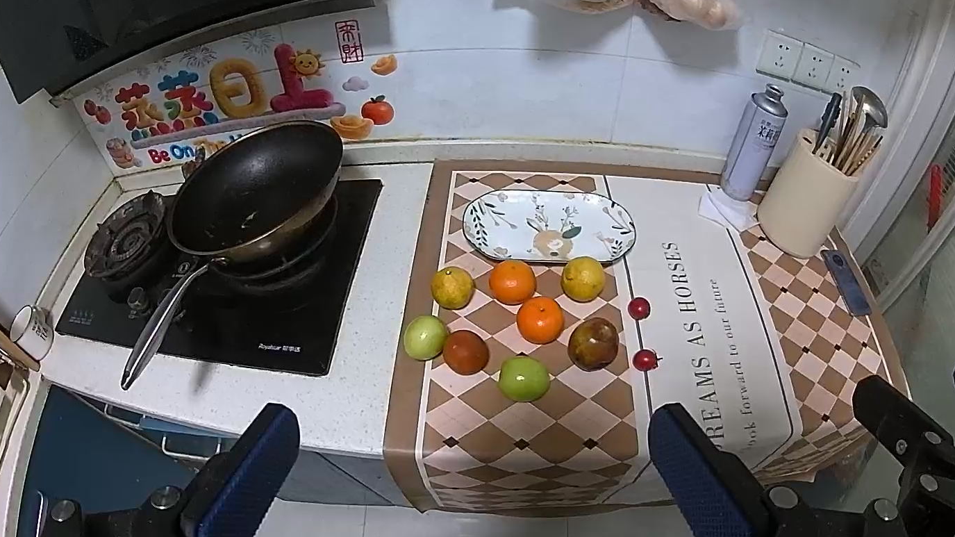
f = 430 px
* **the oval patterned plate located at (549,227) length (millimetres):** 283
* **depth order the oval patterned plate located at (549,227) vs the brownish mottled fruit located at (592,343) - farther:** oval patterned plate
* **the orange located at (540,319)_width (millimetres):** 61
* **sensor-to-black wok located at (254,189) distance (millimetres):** 673
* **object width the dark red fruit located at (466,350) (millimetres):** 59
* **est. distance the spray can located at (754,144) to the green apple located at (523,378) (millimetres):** 603
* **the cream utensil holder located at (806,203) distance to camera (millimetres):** 551
